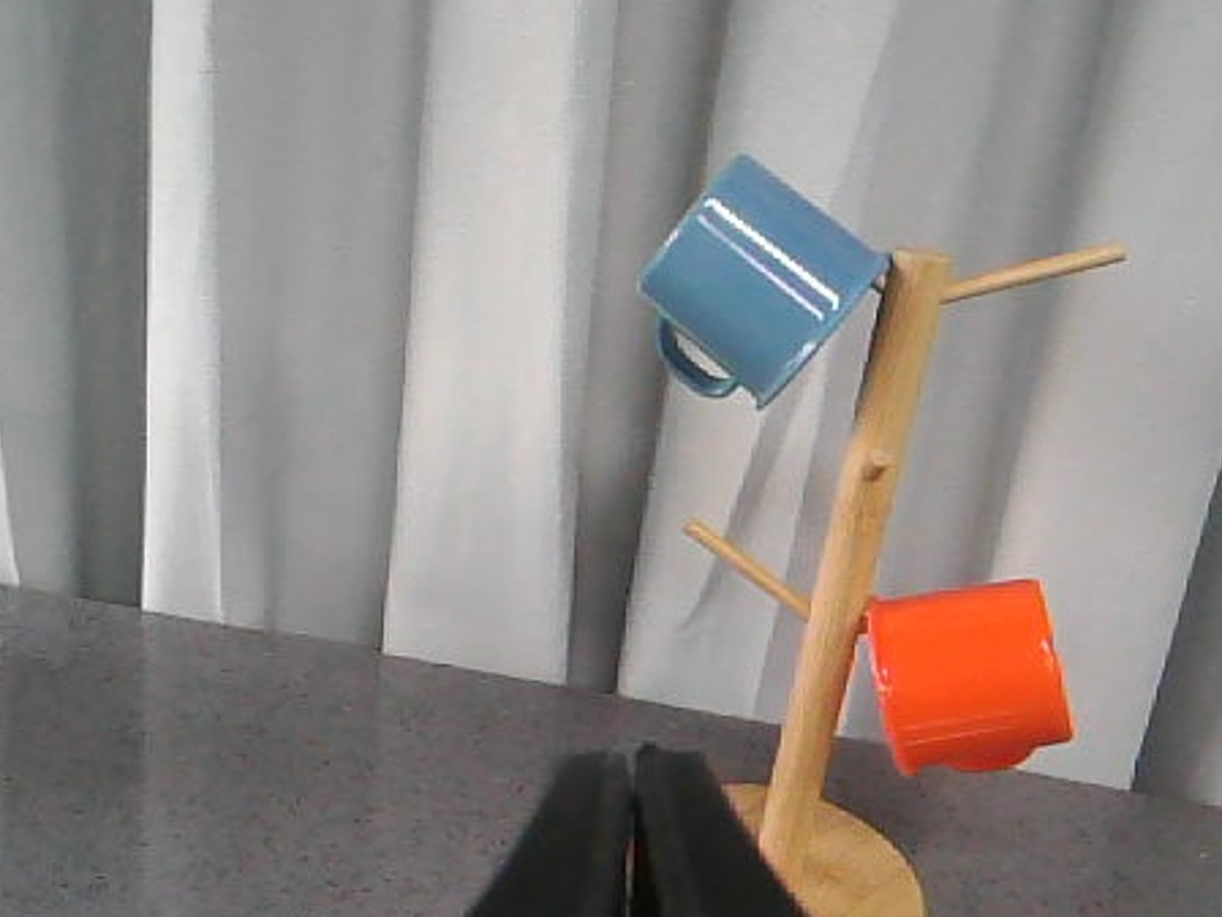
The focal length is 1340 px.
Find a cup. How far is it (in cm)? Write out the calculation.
Position in the image: (757, 273)
Edge pixels: (673, 231), (820, 347)
Size in the image = √((820 − 673)² + (347 − 231)²) = 187 px
True size ≈ 6.7 cm
Distance from the camera = focal length × true size / size in the image = 1340 × 6.7 / 187 = 48.0 cm
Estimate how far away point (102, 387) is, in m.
0.74
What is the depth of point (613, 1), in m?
0.60
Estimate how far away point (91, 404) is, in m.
0.74
